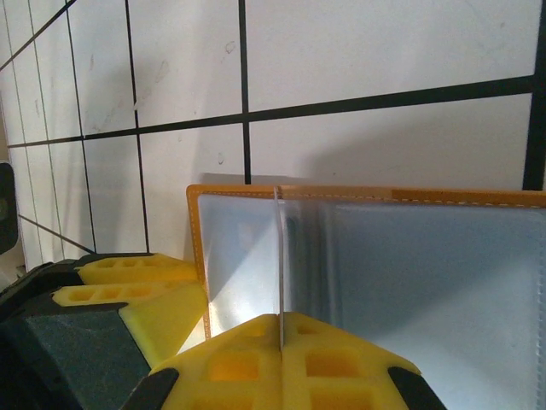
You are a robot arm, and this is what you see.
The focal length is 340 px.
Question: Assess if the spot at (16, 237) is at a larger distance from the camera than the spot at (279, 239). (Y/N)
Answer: Y

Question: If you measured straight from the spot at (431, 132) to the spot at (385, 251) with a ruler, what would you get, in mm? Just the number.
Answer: 36

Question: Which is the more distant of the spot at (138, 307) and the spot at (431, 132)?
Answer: spot at (138, 307)

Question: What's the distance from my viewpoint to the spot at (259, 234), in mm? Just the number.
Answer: 132

